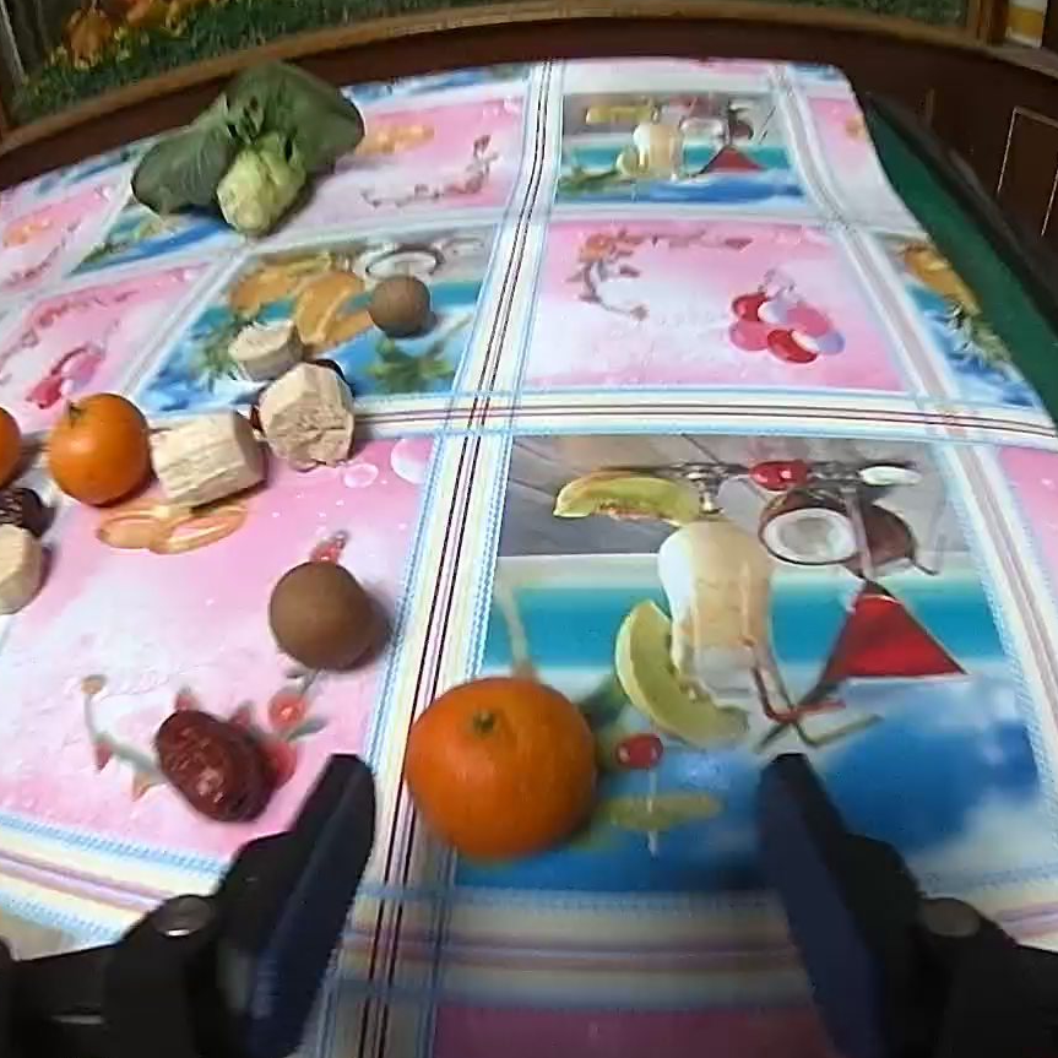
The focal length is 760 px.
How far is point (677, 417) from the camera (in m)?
0.214
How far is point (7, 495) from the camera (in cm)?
19.4
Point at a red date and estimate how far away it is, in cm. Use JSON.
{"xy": [212, 763], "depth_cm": 13.7}
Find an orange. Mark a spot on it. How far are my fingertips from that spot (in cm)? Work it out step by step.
Where the fingertips would meet: at (569, 788), depth ≈ 12.9 cm
Orange: at (502, 766), depth ≈ 11.9 cm
Ahead = object depth − fingertip depth = 11.9 − 12.9 = -1.0 cm
Right of the fingertips ≈ -1.1 cm
Down from the fingertips ≈ -0.6 cm
Straight-line distance = √(ahead² + right² + down²) = √((-1.0)² + (-1.1)² + (-0.6)²) = 1.6 cm
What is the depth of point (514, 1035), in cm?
11.4
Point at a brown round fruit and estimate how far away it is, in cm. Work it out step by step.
Pixel: (321, 613)
Edges: (282, 577), (368, 663)
Apparent span = √((368 − 282)² + (663 − 577)²) = 122 px
Real span ≈ 2.7 cm
Depth = focal length × real span ÷ apparent span = 760 × 2.7 ÷ 122 = 16.8 cm
